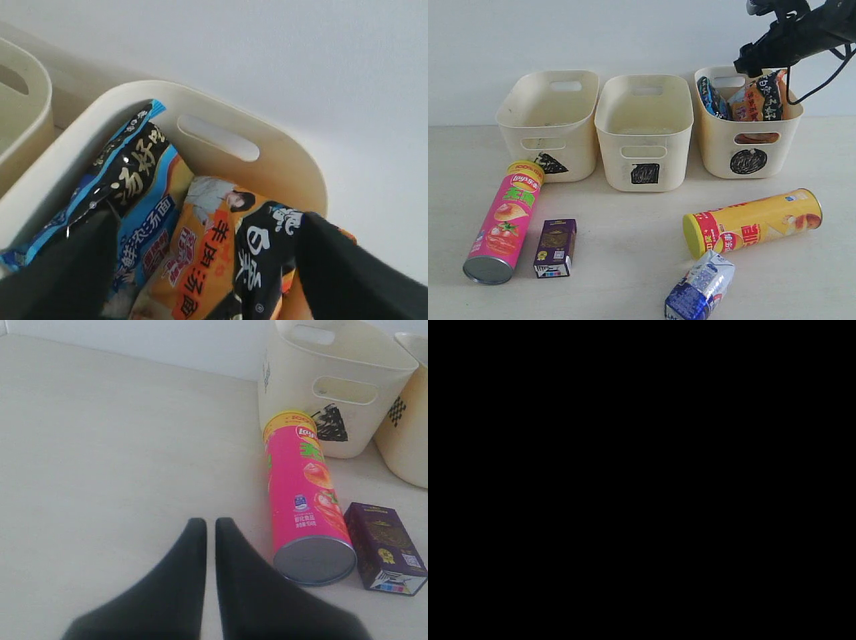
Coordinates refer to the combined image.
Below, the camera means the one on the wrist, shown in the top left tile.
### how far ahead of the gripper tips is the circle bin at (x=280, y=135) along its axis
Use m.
The circle bin at (x=280, y=135) is 0.131 m ahead.

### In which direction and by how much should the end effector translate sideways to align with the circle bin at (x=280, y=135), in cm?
5.3 cm right, roughly.

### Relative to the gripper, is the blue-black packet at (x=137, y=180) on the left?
Yes.

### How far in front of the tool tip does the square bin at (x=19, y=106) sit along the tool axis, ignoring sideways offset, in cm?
18.5 cm along the approach axis.

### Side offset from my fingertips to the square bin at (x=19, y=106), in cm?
It's 16.6 cm left.

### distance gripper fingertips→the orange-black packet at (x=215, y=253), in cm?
Distance is 10.2 cm.

